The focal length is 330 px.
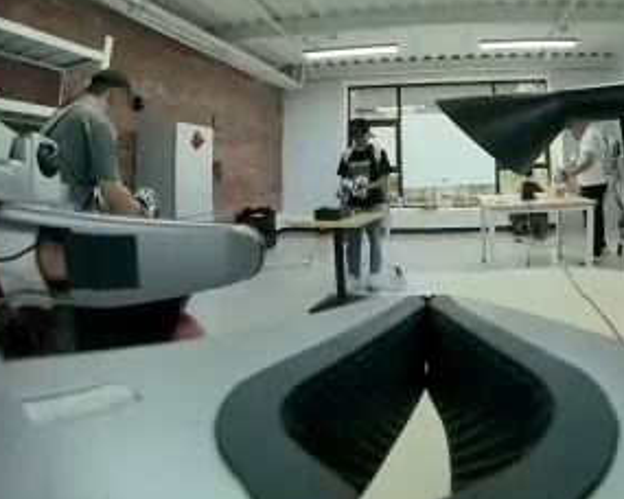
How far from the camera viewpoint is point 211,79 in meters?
3.468

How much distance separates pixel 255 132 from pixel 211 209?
5.749 feet

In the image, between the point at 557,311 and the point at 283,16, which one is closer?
the point at 557,311

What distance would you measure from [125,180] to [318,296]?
70.63 inches

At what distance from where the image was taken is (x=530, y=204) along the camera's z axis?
6.847ft

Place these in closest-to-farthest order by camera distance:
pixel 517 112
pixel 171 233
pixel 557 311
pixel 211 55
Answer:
1. pixel 171 233
2. pixel 517 112
3. pixel 557 311
4. pixel 211 55

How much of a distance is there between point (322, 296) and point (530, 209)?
67.37 inches

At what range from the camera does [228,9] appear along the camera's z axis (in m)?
2.795

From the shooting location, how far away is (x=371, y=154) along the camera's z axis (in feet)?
7.629

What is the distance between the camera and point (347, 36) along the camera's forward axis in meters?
3.290

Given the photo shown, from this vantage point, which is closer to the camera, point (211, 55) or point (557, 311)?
point (557, 311)

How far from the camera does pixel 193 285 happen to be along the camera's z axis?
0.402 ft

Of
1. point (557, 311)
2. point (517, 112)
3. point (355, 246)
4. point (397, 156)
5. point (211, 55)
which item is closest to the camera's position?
point (517, 112)

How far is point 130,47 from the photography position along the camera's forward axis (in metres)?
2.503

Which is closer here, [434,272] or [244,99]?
[434,272]

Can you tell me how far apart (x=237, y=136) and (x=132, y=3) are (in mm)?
2073

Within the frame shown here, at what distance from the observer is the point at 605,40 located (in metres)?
2.177

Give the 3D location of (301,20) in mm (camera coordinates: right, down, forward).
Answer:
(-253, -2239, 2895)

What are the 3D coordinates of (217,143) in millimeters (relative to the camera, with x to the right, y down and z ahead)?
(-1108, -1134, 3771)

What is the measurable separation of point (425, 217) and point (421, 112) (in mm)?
1346

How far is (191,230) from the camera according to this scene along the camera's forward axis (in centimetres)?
11.8

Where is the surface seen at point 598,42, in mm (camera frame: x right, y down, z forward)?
(3165, -2200, 2264)

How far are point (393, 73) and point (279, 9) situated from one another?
5.556 feet
